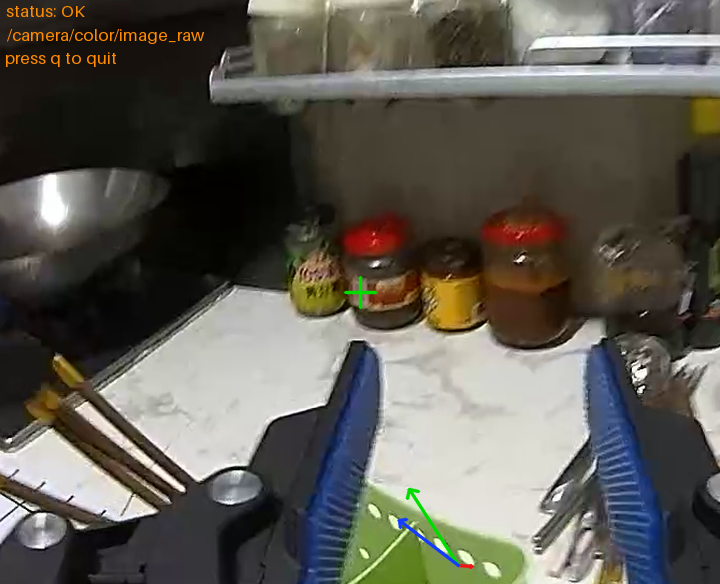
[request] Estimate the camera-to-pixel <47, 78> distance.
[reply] Looks like 88.1 cm.
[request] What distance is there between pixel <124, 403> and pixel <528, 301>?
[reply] It's about 42.4 cm.
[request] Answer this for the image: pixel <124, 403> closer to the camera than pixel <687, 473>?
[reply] Nope
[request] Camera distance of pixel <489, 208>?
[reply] I'd estimate 69.6 cm.
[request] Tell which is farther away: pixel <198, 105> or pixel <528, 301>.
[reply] Pixel <198, 105> sits farther back.
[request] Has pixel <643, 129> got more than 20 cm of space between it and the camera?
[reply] Yep
